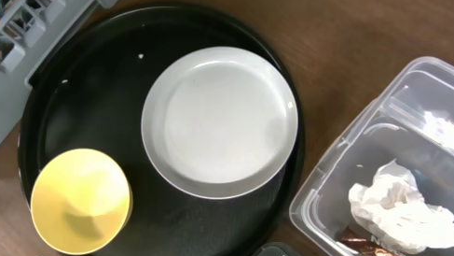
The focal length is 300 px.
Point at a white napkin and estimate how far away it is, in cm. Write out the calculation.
Pixel: (414, 226)
Endpoints: (380, 240), (423, 197)
Size in the image = √((423 - 380)² + (240 - 197)²) = 61 px
True size ≈ 5.7 cm
Depth = focal length × true size / size in the image = 300 × 5.7 / 61 = 28.0 cm
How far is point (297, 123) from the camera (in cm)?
35.0
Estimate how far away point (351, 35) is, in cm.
38.4
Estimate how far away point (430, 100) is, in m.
0.308
